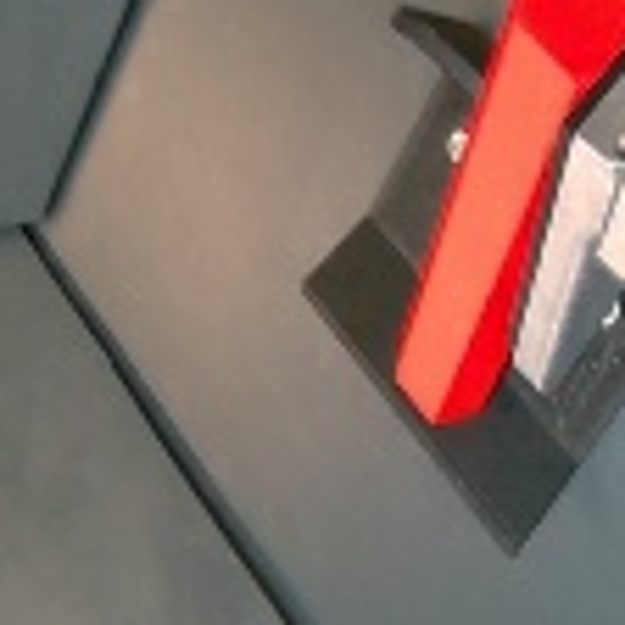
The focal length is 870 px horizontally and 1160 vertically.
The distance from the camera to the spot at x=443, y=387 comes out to 33.2 cm.
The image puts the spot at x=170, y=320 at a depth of 45.8 cm.
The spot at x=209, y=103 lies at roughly 43.0 cm from the camera.
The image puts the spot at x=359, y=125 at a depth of 39.0 cm.
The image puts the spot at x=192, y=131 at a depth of 43.7 cm.
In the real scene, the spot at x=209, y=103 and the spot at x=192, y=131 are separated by 1.5 cm, point to point.
